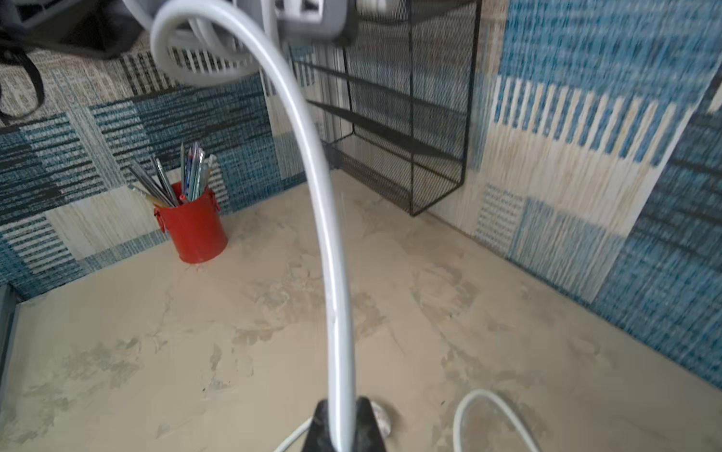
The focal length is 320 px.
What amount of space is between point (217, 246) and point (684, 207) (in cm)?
66.1

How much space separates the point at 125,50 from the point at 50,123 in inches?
18.17

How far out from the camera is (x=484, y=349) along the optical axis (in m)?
0.425

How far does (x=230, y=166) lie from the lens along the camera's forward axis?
74.8 cm

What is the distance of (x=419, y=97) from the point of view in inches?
23.70

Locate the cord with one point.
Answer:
(324, 232)

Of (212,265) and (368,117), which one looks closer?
(212,265)

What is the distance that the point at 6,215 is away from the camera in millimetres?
537

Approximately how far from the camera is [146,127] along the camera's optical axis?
2.018ft

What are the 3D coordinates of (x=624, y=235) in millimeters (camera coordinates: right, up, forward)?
(324, -12, 423)

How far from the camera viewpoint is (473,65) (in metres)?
0.462

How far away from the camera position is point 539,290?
497mm

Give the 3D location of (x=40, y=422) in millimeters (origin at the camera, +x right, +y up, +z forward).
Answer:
(-401, -229, 371)

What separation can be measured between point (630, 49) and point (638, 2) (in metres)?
0.039

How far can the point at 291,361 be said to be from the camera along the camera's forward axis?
42.2 cm

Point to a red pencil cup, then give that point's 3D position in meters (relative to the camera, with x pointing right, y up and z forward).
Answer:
(195, 228), at (-0.292, -0.004, 0.555)

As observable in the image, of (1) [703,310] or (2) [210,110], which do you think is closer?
(1) [703,310]

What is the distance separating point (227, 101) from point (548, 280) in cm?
68.3

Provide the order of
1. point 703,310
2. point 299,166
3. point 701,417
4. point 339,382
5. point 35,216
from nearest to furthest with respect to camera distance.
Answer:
point 339,382 → point 701,417 → point 703,310 → point 35,216 → point 299,166
